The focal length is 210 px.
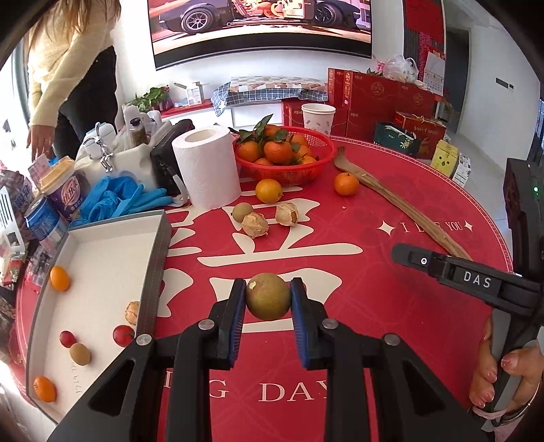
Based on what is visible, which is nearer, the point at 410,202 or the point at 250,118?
the point at 410,202

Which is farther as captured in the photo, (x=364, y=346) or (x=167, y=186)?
(x=167, y=186)

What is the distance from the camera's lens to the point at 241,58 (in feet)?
4.241

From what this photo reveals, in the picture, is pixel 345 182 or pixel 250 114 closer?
pixel 345 182

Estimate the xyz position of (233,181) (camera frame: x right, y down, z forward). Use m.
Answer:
(-0.047, -0.069, 0.280)

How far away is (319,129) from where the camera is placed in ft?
1.254

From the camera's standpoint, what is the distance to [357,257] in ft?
0.723

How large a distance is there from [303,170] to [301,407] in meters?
0.263

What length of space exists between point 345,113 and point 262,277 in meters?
1.473

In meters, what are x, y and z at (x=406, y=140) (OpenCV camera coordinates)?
(0.834, -0.546, 0.954)

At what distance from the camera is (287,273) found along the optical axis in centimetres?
21.3

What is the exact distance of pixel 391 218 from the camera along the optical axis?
25.9cm

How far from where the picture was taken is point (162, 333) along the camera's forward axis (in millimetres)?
171

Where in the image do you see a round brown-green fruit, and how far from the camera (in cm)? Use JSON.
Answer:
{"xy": [268, 296], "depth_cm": 10.6}

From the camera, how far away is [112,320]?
17.3 cm

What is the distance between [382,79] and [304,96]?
23.75 inches

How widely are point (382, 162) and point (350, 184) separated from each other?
17.3 cm

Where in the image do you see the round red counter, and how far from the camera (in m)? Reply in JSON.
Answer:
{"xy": [391, 306], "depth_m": 0.175}

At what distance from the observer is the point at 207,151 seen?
0.227m
